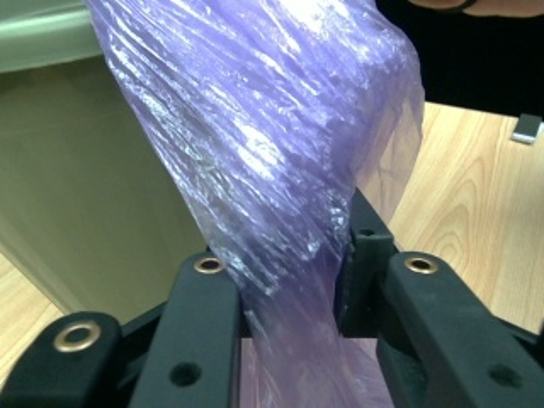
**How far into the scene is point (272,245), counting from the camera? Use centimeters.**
7.7

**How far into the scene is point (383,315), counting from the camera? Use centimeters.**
7.9

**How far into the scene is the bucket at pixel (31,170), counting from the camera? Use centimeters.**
12.3

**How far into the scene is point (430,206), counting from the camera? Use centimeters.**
32.2

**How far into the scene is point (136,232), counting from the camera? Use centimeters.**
14.8

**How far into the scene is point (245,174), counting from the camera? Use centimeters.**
7.9

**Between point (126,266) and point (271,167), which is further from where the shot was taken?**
point (126,266)

